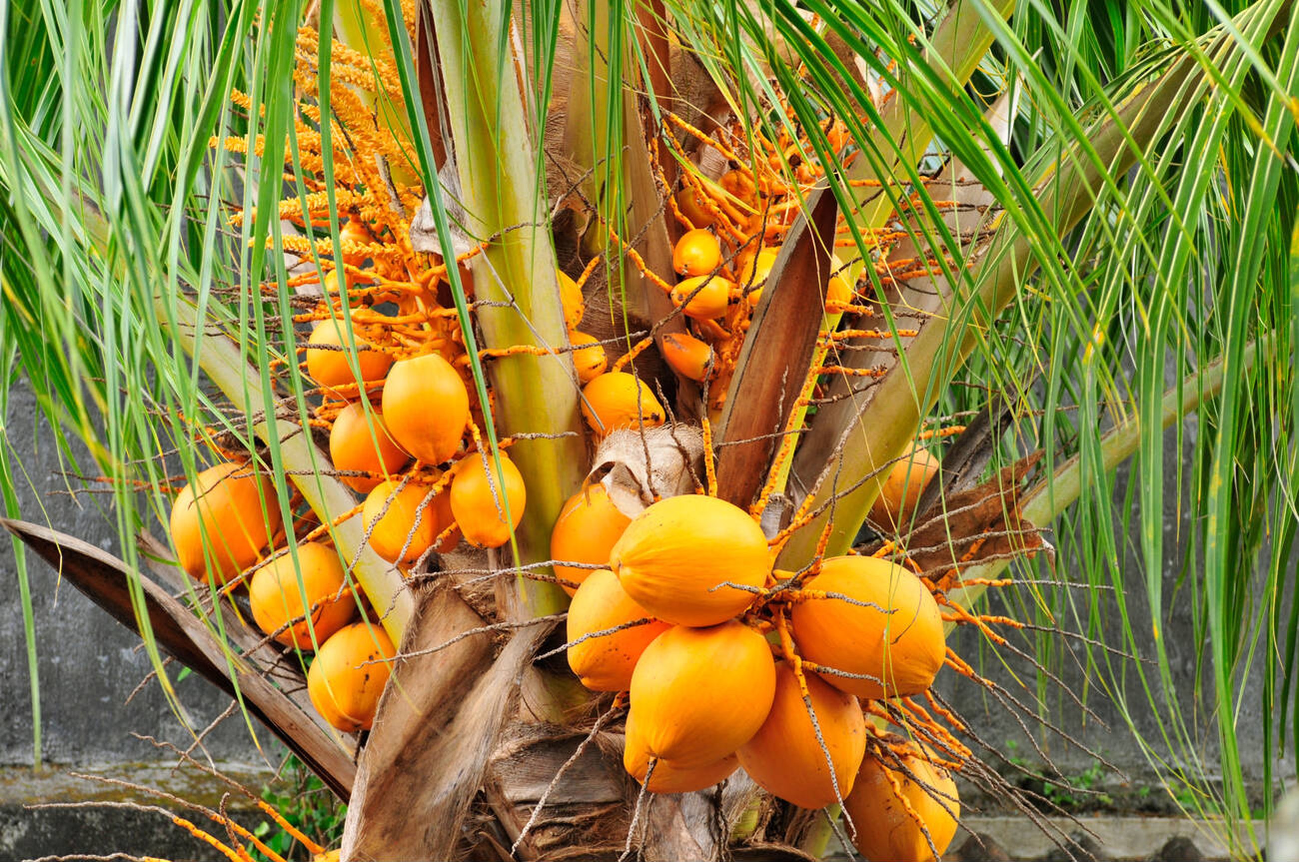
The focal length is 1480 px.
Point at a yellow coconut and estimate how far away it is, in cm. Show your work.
Location: (691, 560)
Edges: (609, 560), (771, 560)
Apparent size = 771 − 609 = 162 px
Real size ≈ 20.0 cm
Distance from the camera = focal length × real size / apparent size = 1480 × 20.0 / 162 = 182.7 cm
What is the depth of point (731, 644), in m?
1.87
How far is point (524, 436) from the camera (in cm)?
210.2
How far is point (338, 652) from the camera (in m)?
2.30
